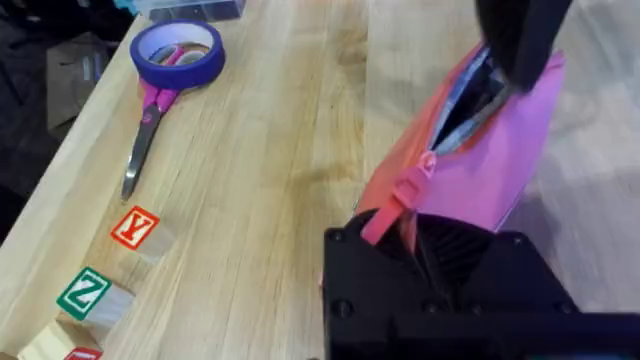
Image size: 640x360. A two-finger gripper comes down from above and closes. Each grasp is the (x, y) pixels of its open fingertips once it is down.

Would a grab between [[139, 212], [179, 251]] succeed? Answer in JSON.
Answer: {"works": true}

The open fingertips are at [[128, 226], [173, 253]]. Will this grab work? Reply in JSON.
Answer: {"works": true}

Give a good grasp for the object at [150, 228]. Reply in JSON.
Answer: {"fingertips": [[126, 273], [182, 215]]}

